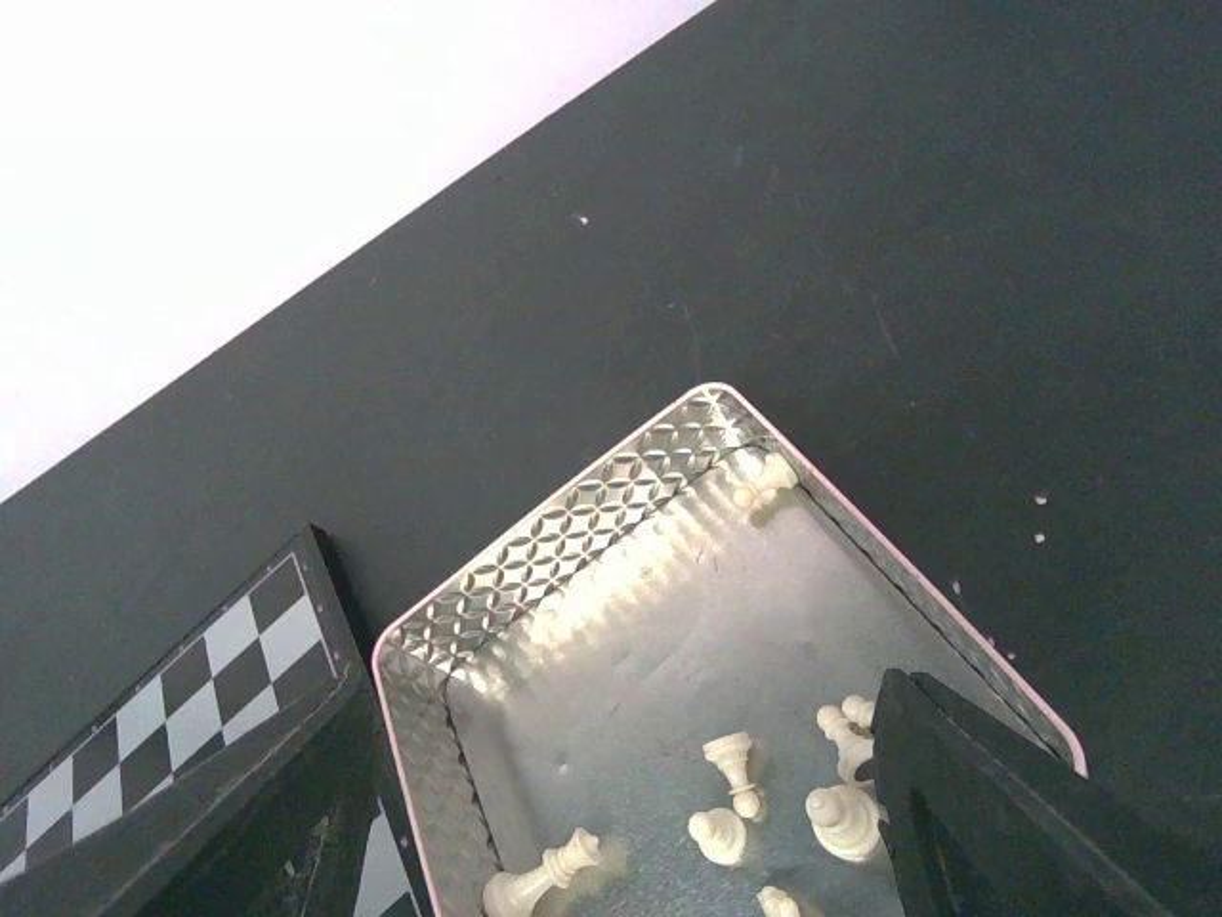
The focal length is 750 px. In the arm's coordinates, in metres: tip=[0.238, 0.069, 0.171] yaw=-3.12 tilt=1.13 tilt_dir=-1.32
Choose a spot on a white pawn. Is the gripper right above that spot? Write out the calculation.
White pawn: at (728, 753)
Going straight down, the gripper lands at: (870, 871)
Offset right in the image ≈ -0.035 m
Offset up in the image ≈ 0.035 m
Image right, in the arm's axes = (cos(yaw), sin(yaw)) = (cos(-3.12), sin(-3.12)) = (-1.000, -0.022)
Image up, in the arm's axes = (-sin(yaw), cos(yaw)) = (0.022, -1.000)
Move = offset right × image right + offset up × image up = -0.035 × (-1.000, -0.022) + 0.035 × (0.022, -1.000) = (0.036, -0.034) m
Goal = tip + move = (0.238, 0.069) + (0.036, -0.034) = (0.274, 0.035) m
Length of the move = √(0.036² + (-0.034)²) = 0.050 m
Lined up (within 0.02 m)? 0.050 ≥ 0.02, so no
